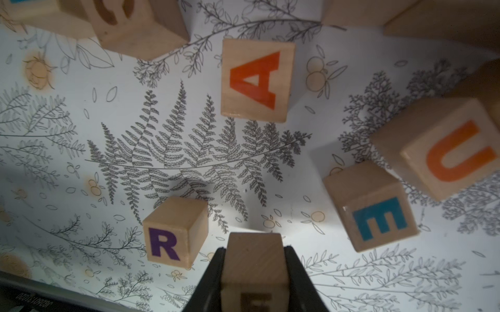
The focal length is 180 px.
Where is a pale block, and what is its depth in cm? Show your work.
Location: (254, 280)
Edges: (222, 272), (287, 272)
Size in the image = 287 - 222 = 65 px
True size ≈ 2.8 cm
Distance from the camera = focal length · true size / size in the image = 180 · 2.8 / 65 = 7.8 cm
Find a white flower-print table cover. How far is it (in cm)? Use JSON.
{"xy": [117, 135], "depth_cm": 12.3}
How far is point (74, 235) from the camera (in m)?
0.16
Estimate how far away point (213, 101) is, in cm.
10.7
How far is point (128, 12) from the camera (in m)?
0.07
